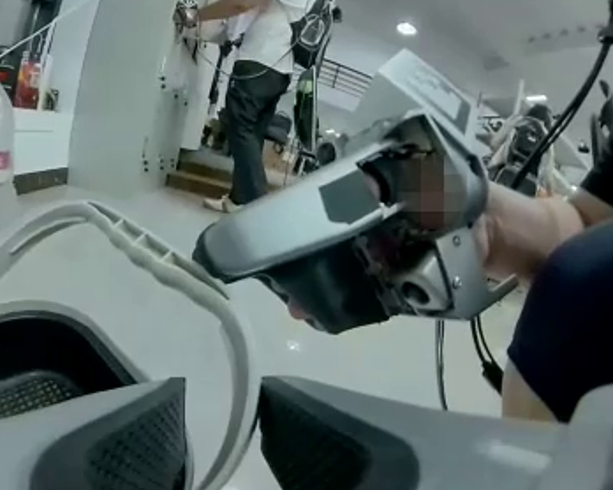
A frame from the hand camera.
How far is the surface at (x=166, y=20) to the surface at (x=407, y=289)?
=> 1514 mm
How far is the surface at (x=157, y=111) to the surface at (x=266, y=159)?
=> 1541 mm
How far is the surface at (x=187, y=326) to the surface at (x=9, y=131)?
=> 746 mm
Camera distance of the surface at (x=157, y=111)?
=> 1157 mm
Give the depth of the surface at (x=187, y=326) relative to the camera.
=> 501 mm
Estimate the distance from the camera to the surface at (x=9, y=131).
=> 397 mm
